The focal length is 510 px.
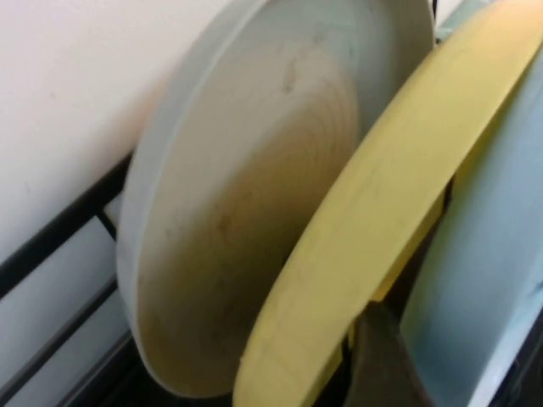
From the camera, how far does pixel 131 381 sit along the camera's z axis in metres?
0.27

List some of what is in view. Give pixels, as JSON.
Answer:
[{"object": "yellow plate", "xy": [373, 212]}, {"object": "blue plate", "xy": [489, 253]}]

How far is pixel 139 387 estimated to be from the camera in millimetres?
272
